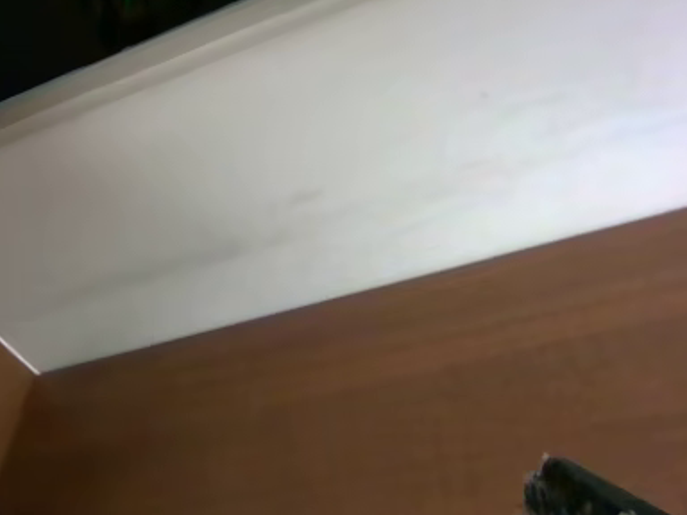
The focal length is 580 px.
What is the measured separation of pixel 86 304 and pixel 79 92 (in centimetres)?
31.8

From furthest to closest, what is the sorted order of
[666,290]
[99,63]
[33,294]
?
[33,294]
[666,290]
[99,63]

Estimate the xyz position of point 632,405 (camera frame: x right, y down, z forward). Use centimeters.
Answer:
(27.2, 14.1, 58.6)

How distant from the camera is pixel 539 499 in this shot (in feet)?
0.33

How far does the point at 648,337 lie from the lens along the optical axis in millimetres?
633

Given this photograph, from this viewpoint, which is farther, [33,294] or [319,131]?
[33,294]

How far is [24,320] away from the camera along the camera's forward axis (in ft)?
2.62

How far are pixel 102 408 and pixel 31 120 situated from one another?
40.4 cm

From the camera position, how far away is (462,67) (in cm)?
60.7

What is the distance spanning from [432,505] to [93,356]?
56.2 cm

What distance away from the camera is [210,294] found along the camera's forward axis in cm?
78.7

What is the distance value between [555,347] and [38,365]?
746 mm

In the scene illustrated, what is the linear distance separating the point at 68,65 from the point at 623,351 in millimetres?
693

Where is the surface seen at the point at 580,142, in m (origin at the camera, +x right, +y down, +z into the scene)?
(0.255, -0.125, 0.675)

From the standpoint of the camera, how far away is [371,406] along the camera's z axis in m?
0.66

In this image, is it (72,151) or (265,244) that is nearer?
(72,151)

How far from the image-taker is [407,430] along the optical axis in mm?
628

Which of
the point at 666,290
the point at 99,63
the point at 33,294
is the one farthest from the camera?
the point at 33,294

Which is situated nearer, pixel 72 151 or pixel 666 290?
pixel 72 151

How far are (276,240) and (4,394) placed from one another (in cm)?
47.6

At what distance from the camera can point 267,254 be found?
74.8 centimetres

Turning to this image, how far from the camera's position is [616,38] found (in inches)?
23.68

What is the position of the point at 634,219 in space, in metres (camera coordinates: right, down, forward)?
(0.347, -0.045, 0.752)
